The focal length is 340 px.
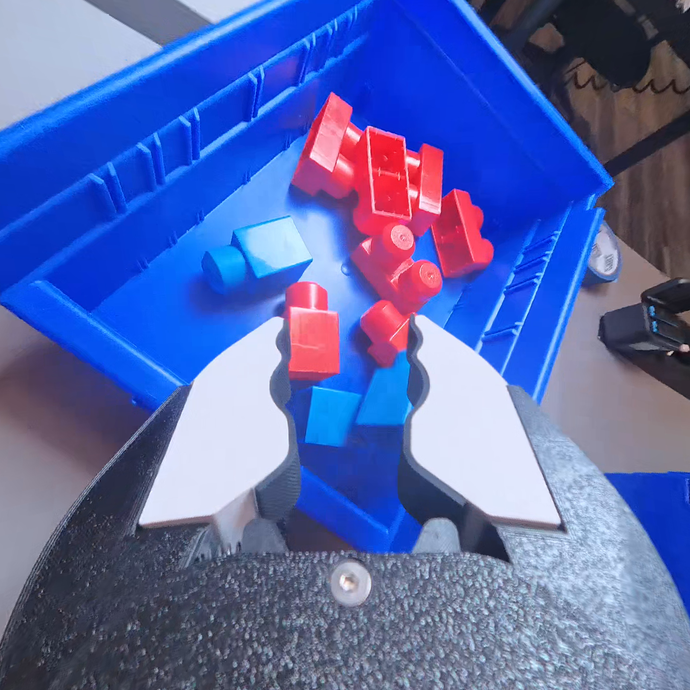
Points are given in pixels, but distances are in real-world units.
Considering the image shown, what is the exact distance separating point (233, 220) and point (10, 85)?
0.444 ft

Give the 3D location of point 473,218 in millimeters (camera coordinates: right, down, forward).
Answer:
(106, -105, 280)

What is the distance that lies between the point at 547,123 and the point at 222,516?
0.303 m

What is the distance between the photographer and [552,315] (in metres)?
0.194

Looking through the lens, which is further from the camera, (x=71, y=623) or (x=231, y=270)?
(x=231, y=270)

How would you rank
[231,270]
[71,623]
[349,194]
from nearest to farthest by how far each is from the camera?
[71,623] < [231,270] < [349,194]

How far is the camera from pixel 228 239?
0.737 feet

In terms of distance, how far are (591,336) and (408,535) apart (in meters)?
0.391

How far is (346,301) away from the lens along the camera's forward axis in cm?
25.1

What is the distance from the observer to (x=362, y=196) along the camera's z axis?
24.2 cm

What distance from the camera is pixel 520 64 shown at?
1.711 m

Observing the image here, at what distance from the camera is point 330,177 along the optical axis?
240 millimetres

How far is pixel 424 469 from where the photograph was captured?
7.0 centimetres

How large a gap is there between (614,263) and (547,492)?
514mm

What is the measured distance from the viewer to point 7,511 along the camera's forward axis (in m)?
0.158

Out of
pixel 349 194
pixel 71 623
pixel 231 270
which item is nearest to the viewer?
pixel 71 623

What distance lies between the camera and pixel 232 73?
0.517 ft

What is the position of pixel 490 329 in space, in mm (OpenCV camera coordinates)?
(98, -11, 230)

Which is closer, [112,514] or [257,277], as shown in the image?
[112,514]

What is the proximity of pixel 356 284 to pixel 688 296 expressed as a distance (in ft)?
1.384

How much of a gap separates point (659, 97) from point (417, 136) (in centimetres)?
385.2

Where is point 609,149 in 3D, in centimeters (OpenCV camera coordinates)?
(165.5, -122.0, 210.3)
